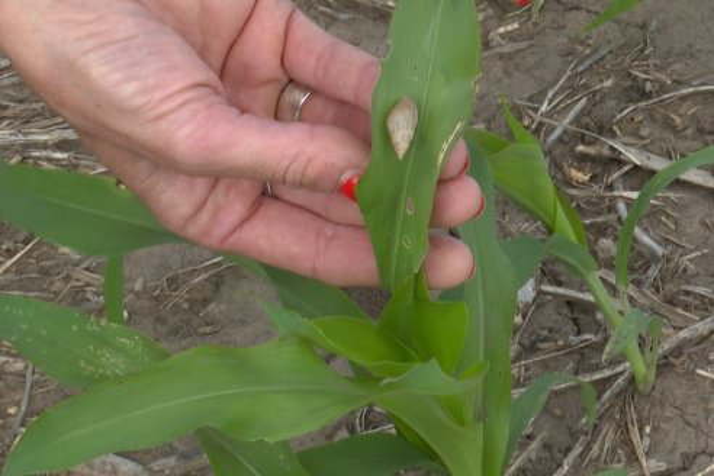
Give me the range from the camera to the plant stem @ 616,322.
67.3 centimetres
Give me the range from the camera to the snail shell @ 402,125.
53.7 centimetres
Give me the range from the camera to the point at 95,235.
63.8 centimetres
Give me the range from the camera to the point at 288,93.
65.1 centimetres
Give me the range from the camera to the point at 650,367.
68.7 centimetres
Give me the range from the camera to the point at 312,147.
55.9 centimetres
